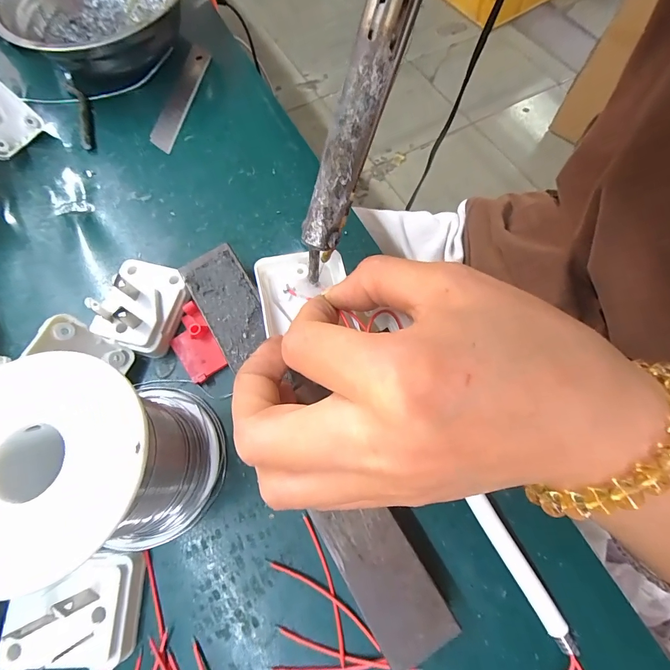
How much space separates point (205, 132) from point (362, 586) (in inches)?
10.48

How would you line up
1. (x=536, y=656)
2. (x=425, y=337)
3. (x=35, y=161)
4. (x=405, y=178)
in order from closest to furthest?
(x=425, y=337)
(x=536, y=656)
(x=35, y=161)
(x=405, y=178)

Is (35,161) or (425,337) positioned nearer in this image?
(425,337)

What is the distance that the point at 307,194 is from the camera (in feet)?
0.71

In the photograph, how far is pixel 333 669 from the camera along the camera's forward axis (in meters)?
0.13

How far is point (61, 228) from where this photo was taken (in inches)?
8.29

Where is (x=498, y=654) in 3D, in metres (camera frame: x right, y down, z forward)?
(0.061, 0.120, 0.133)

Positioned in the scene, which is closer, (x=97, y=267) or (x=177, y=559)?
(x=177, y=559)

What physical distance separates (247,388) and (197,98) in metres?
0.23

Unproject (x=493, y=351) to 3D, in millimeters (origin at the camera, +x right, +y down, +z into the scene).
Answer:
(40, 4, 90)

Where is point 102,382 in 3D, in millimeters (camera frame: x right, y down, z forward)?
(-72, 15, 110)

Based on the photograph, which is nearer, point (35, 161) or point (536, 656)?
point (536, 656)

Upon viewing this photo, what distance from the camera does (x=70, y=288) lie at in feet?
0.65

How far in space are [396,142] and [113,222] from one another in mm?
1146

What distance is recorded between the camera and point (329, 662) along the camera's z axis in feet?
0.44

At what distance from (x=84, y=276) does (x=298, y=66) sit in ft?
4.64

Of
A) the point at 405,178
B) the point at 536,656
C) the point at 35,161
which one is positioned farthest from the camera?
the point at 405,178

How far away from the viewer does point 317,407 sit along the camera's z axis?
107 mm

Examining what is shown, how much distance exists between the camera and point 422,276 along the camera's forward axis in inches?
4.60

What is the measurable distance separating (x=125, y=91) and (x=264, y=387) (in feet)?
0.87

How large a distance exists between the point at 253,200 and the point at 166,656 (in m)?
0.22

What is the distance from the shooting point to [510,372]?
9.1 centimetres

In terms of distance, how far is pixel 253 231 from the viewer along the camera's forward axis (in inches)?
8.15
